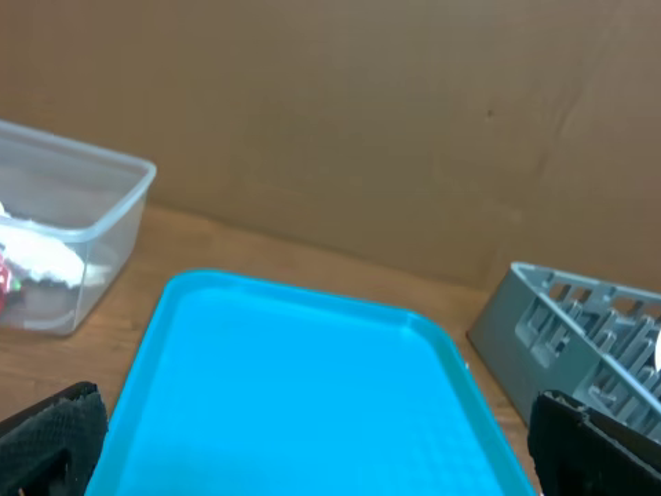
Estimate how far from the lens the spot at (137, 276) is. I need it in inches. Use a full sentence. Relative to the camera, the spot at (137, 276) sits at a depth of 17.3 inches.
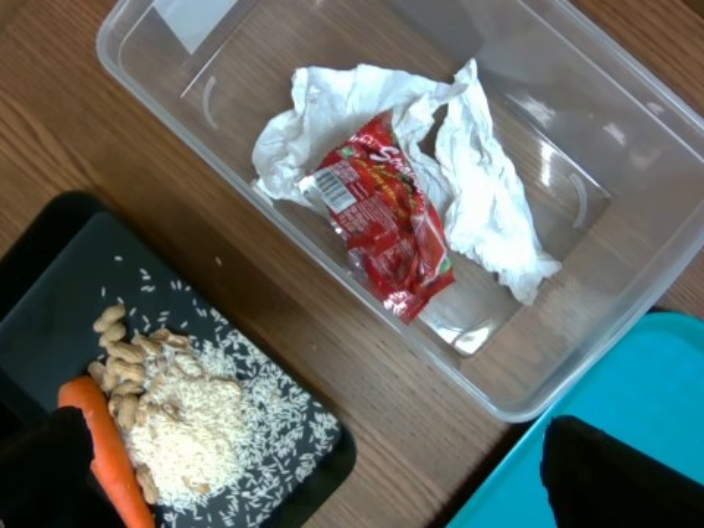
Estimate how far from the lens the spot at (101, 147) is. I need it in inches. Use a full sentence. Relative to the camera, the spot at (101, 147) sits at a depth of 13.6 inches.
